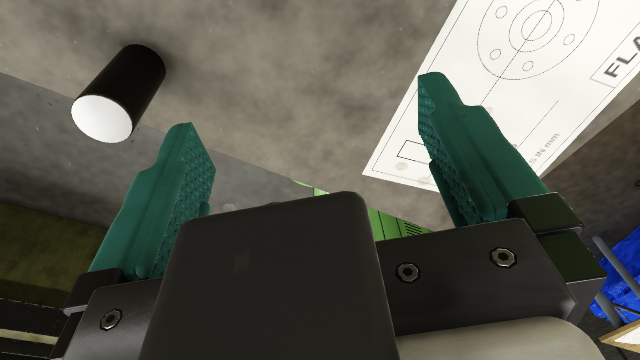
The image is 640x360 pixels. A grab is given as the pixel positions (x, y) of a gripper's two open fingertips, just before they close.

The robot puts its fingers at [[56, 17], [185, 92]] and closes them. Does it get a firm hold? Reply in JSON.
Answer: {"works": false, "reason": "slips"}

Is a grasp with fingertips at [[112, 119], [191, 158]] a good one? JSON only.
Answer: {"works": false, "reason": "finger_hits_object"}

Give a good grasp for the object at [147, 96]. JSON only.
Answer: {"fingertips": [[76, 71], [156, 122]]}

